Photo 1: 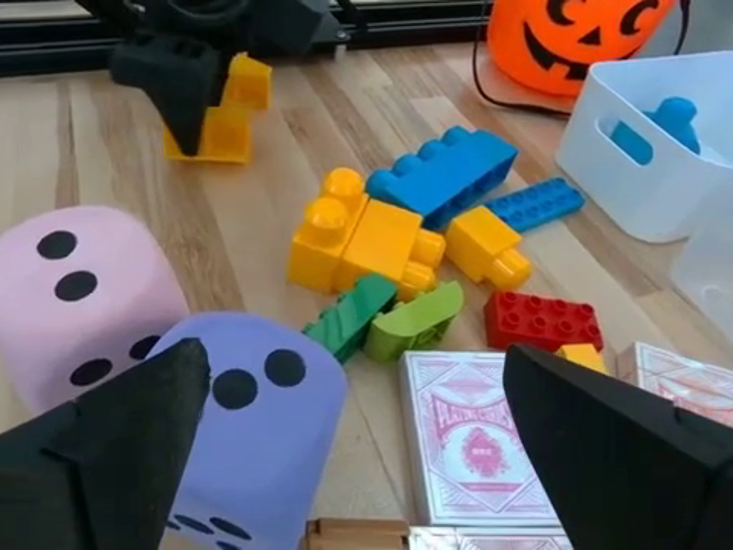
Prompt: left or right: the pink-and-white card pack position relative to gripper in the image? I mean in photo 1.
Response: right

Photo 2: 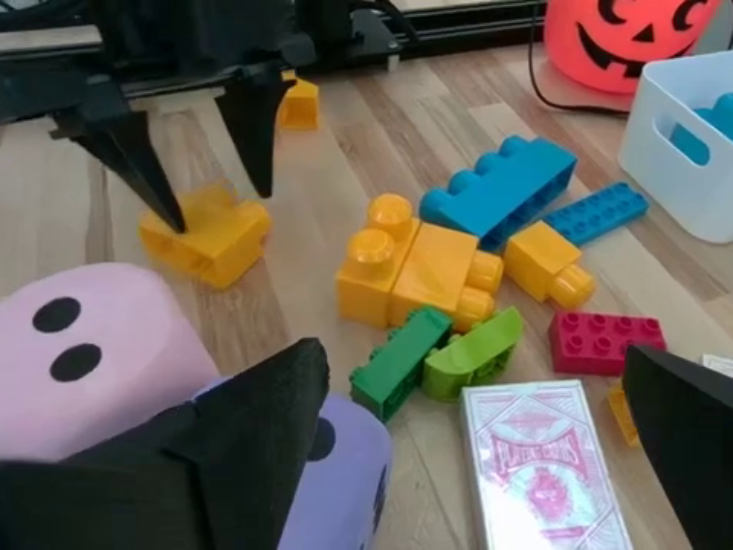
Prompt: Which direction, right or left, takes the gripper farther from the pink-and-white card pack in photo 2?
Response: left

